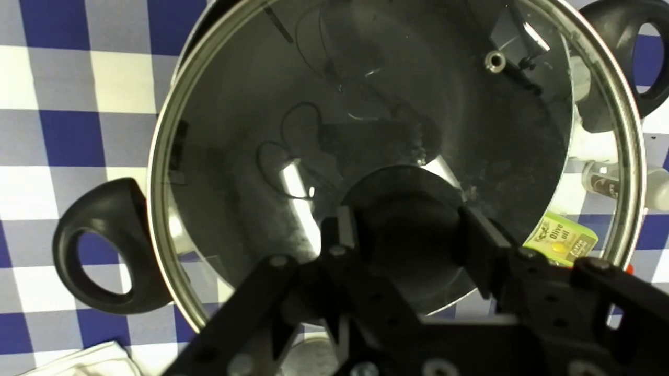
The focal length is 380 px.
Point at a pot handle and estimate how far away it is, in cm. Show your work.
Pixel: (107, 213)
Endpoints: (89, 191), (121, 313)
Size in the image = sqrt((121 - 89)**2 + (313 - 191)**2) = 126 px
Real size ~ 7.4 cm
Depth = focal length * real size / size in the image = 380 * 7.4 / 126 = 22.3 cm
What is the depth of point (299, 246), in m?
0.207
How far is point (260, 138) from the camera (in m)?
0.198
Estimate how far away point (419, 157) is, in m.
0.198
